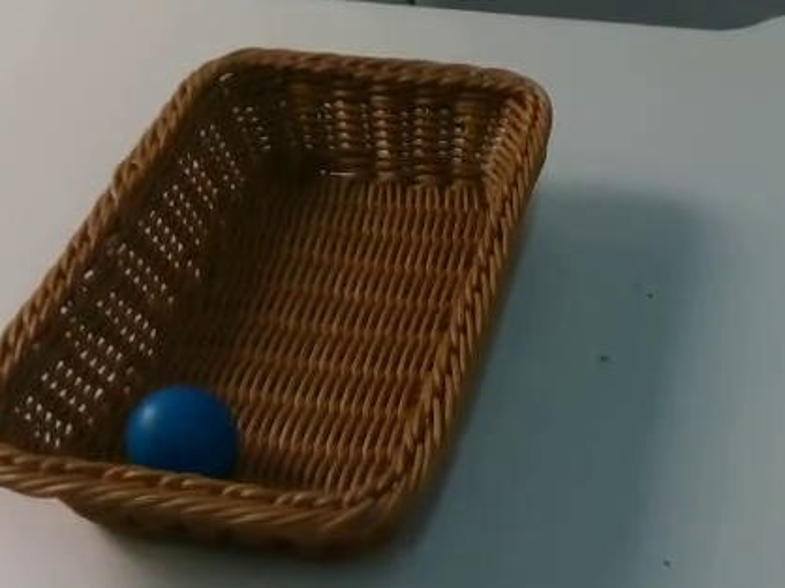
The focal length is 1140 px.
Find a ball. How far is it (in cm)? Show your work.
Position in the image: (181, 433)
Edge pixels: (126, 420), (239, 437)
Span in the image = sqrt((239 - 126)^2 + (437 - 420)^2) = 114 px
Physical span: about 4.6 cm
Distance = focal length * physical span / span in the image = 1140 * 4.6 / 114 = 46.0 cm
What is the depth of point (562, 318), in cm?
56.3
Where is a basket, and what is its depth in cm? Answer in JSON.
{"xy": [491, 273], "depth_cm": 50.0}
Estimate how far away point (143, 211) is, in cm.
55.3
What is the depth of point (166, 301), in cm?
55.9
